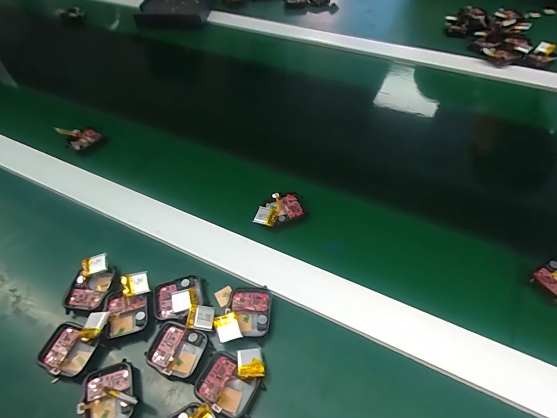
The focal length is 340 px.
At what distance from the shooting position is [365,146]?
1067mm

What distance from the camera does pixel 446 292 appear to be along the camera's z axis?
110.6 centimetres

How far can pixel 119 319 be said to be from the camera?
0.294 m

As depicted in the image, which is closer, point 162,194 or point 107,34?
point 162,194

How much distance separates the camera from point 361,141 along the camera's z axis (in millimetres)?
1060

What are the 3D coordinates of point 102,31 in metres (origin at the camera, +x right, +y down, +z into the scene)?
(-0.558, -0.559, 1.083)

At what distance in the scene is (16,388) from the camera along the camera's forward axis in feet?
0.914

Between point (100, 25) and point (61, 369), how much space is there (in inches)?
44.62

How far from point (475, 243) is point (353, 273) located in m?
0.397

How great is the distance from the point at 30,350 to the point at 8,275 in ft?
0.290

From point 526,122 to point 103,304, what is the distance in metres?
1.077

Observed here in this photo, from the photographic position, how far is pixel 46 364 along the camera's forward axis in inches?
10.60

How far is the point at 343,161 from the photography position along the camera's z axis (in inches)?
42.59

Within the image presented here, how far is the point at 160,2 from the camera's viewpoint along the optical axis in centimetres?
66.9

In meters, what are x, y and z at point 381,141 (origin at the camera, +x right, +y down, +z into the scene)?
(0.321, -0.208, 1.067)

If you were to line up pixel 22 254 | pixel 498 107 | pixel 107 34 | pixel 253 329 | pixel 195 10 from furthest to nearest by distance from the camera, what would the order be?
pixel 107 34, pixel 498 107, pixel 195 10, pixel 22 254, pixel 253 329

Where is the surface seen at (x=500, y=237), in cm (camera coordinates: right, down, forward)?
(68.1, 8.7, 105.4)

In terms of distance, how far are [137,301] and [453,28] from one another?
0.641m

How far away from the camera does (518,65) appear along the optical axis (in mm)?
519

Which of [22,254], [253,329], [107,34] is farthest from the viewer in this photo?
[107,34]

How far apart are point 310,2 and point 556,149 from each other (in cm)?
75.3

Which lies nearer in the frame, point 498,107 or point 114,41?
point 498,107

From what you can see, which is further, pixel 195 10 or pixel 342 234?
pixel 342 234
